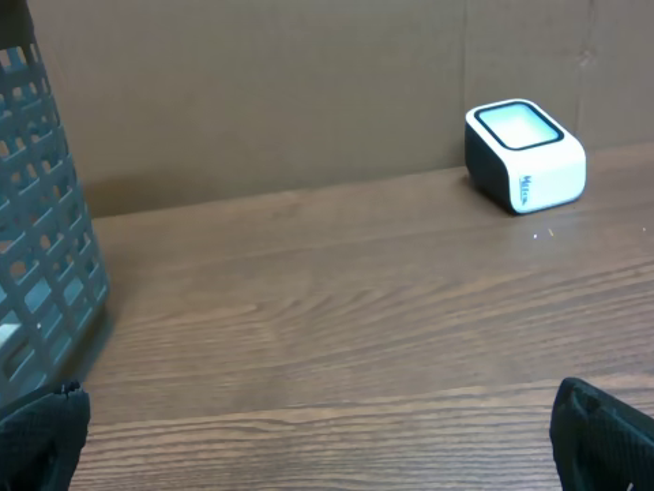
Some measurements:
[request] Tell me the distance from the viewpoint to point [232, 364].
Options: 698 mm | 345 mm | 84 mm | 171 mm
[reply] 345 mm
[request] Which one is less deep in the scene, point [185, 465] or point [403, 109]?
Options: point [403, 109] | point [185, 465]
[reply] point [185, 465]
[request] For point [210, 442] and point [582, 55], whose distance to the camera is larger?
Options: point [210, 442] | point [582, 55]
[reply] point [582, 55]
